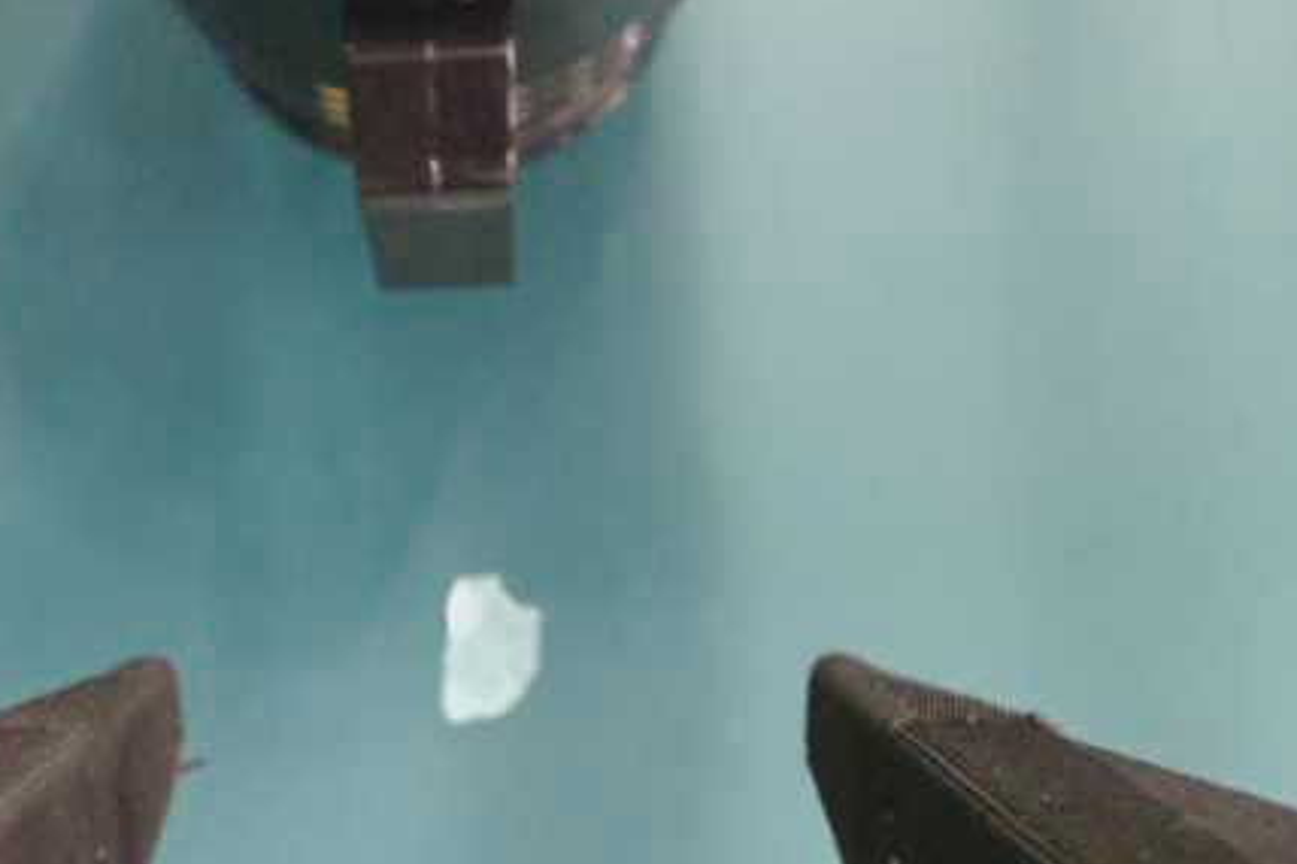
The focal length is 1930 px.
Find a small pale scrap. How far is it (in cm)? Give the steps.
Pixel: (489, 650)
Endpoints: (492, 574), (492, 720)
Span in pixels = 720 - 574 = 146 px
Physical span ~ 1.8 cm
Depth = focal length * physical span / span in pixels = 1930 * 1.8 / 146 = 23.8 cm
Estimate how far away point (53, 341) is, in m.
0.24
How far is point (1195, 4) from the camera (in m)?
0.25
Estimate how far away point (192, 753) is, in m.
0.24
